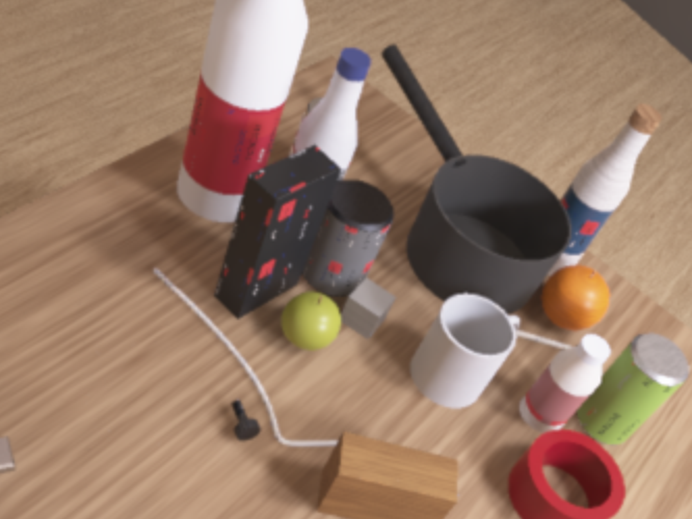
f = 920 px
The bottle at (603, 183) appears at a camera distance of 1049 mm.
The can at (348, 237) appears at a camera distance of 945 mm.
The block at (366, 308) appears at a camera distance of 959 mm.
The spot at (468, 333) appears at a camera distance of 982 mm.
The spot at (377, 459) appears at a camera distance of 791 mm.
The spot at (393, 515) appears at a camera distance of 810 mm.
